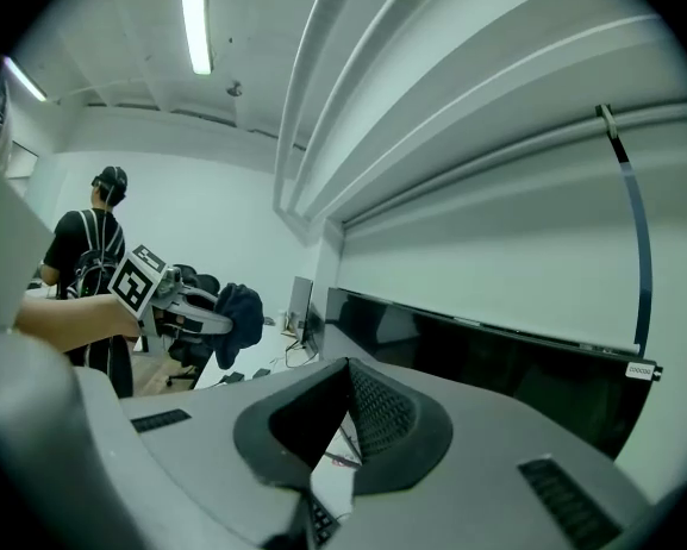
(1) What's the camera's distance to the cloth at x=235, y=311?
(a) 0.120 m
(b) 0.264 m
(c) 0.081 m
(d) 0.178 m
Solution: b
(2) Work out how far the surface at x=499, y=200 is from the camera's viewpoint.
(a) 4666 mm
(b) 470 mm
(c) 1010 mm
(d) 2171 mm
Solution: b
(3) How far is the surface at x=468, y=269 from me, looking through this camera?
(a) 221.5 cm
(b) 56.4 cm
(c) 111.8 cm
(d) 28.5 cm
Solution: b
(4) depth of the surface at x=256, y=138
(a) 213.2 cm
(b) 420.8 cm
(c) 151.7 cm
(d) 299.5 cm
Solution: a
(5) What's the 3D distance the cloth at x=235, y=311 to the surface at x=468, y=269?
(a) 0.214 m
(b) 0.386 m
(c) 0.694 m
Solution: c
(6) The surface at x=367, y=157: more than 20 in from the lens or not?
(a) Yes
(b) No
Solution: a
